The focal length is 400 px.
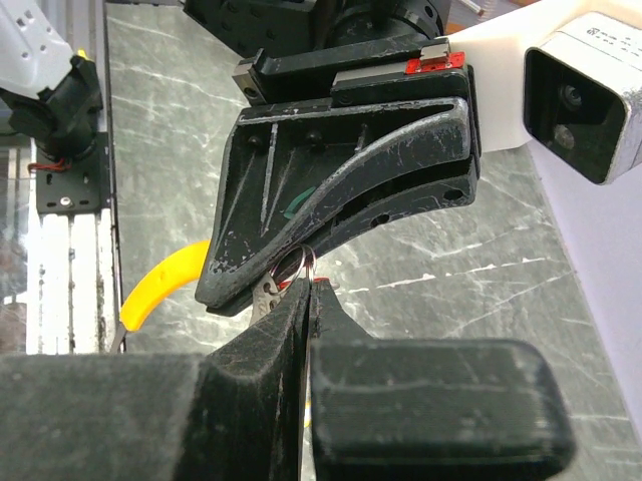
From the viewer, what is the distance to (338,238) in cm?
16.8

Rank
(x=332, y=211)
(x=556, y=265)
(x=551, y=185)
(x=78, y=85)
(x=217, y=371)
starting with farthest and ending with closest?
(x=551, y=185), (x=556, y=265), (x=78, y=85), (x=332, y=211), (x=217, y=371)

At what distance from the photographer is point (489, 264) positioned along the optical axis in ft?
2.09

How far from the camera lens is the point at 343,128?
15.5 cm

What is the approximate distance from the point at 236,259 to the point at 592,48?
0.14m

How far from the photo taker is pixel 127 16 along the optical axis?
1.978 feet

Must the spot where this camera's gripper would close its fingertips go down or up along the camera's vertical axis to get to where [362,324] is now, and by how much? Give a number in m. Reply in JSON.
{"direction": "down", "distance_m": 0.102}

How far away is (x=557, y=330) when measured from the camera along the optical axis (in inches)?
24.89

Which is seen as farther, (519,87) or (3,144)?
(3,144)

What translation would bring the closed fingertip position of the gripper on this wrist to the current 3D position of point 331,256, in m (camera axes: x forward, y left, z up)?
(0.415, -0.007, -0.009)

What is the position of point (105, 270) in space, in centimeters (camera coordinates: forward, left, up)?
(47.6, 27.1, -3.9)

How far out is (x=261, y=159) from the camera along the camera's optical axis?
0.581 ft

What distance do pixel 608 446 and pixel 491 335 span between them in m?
0.24

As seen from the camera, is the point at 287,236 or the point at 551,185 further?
the point at 551,185

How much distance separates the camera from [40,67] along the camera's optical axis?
0.36 meters

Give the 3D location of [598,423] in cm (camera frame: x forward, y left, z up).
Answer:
(59.7, -41.3, -28.4)

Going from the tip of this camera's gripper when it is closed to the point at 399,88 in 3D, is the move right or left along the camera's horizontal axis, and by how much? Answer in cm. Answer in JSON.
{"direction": "right", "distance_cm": 2.8}

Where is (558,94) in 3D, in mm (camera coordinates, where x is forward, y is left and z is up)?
(129, -76, 47)

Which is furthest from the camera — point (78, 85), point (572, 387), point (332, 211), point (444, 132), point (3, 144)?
point (572, 387)

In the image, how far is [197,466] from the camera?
3.3 centimetres

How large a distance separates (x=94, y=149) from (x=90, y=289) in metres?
0.18

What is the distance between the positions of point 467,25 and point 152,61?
477mm

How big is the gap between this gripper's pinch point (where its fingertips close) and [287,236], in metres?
0.02

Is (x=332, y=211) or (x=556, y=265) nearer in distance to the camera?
(x=332, y=211)

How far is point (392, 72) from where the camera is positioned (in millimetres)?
139
